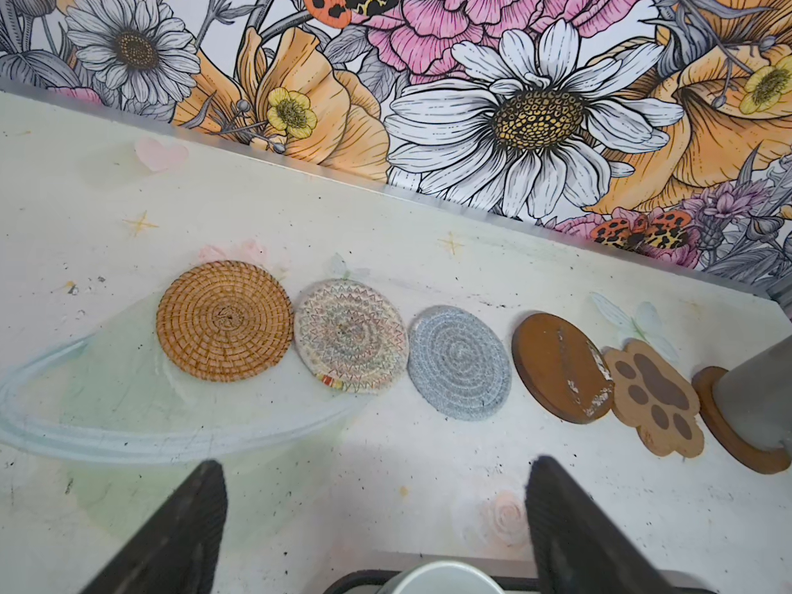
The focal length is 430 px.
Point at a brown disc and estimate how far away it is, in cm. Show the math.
Location: (226, 308)
Endpoints: (224, 261), (224, 381)
Span in pixels = 381 - 261 = 120 px
True span ≈ 10.3 cm
Depth = focal length * true span / span in pixels = 430 * 10.3 / 120 = 36.9 cm
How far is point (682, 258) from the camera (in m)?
0.69
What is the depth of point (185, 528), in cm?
7.5
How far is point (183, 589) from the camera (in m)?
0.08
